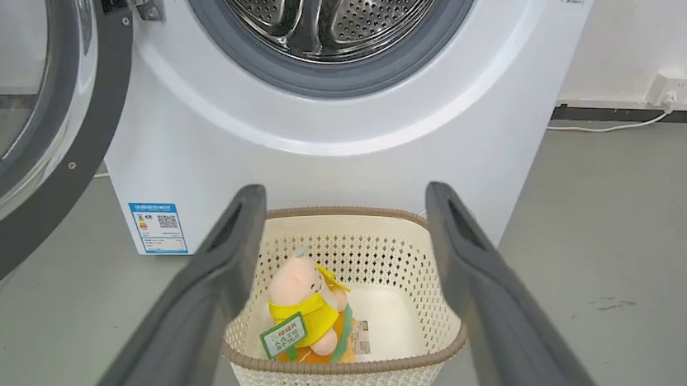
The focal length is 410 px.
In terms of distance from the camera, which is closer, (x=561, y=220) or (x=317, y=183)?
(x=317, y=183)

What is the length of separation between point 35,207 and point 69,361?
30.5cm

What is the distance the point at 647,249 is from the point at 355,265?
0.593 metres

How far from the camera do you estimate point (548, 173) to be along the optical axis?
0.963 metres

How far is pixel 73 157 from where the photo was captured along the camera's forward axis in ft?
1.298

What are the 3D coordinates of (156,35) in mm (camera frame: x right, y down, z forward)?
(-221, -185, 466)

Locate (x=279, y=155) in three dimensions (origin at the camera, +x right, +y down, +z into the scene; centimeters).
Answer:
(-9.0, -5.2, 55.6)

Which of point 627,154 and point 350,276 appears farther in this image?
point 627,154

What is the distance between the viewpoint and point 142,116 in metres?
0.513

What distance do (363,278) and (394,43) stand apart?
369mm

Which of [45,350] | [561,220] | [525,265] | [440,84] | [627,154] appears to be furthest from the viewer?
[627,154]

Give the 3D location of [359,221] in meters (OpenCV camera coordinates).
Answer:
(0.022, 0.043, 0.604)

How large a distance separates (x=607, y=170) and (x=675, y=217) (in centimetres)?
18.6

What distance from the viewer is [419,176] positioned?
586 millimetres

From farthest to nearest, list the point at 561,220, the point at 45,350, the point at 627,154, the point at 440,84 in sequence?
the point at 627,154, the point at 561,220, the point at 45,350, the point at 440,84

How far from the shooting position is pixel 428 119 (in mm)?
543

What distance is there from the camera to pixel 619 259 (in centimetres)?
75.2

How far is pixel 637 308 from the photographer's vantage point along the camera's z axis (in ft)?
2.184

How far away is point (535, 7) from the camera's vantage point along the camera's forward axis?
1.470 ft

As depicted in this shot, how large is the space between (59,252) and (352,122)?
580mm

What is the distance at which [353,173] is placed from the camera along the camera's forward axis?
1.900ft

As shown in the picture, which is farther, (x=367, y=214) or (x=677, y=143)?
(x=677, y=143)

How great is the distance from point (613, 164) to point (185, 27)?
1.034m
